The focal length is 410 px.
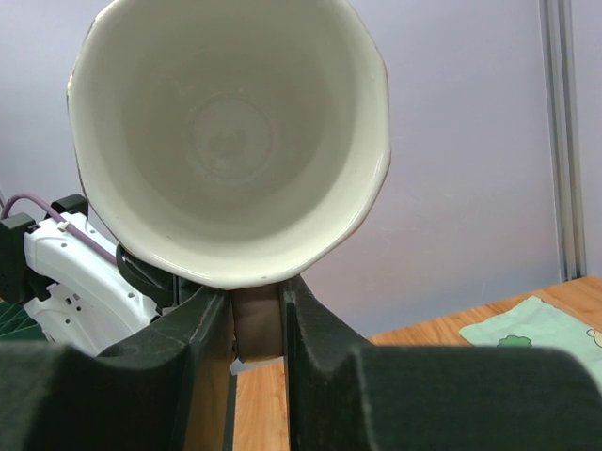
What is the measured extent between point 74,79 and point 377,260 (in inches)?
29.39

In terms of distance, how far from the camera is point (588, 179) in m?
0.757

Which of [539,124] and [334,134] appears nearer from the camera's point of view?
[334,134]

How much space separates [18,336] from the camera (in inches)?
30.72

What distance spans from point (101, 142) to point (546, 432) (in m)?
0.102

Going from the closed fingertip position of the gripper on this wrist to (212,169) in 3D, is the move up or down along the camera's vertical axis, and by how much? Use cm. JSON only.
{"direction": "up", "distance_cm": 3.8}

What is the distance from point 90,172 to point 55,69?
70.6cm

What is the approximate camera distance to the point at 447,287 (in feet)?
2.734

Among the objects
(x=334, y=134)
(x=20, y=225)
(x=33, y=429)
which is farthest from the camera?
(x=20, y=225)

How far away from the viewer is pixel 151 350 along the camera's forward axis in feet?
0.238

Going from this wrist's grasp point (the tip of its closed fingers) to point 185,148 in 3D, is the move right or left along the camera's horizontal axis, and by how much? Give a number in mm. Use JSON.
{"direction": "left", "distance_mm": 22}

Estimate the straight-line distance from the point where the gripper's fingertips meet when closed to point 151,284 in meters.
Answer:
0.215

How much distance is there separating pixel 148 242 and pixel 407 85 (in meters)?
0.702

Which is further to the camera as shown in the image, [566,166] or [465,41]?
[566,166]

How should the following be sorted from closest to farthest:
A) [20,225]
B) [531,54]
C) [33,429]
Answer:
[33,429] → [20,225] → [531,54]

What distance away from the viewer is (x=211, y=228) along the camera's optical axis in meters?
0.124

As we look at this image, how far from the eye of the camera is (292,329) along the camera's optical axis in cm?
8.7

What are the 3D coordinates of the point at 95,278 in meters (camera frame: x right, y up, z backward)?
(-0.196, -0.051, -0.371)

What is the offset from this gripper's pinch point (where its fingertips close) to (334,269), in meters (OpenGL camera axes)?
(0.079, -0.067, -0.648)

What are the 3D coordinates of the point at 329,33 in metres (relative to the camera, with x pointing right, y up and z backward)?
(0.007, 0.051, -0.107)

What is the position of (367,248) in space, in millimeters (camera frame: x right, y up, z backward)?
(126, -44, -792)

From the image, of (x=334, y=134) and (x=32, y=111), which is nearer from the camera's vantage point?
(x=334, y=134)

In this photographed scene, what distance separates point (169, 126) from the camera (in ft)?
0.401

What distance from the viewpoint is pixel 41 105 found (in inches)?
25.95

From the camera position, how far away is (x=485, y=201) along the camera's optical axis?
0.792 meters

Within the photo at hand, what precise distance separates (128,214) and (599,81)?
81.1cm

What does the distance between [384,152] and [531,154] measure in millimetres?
792
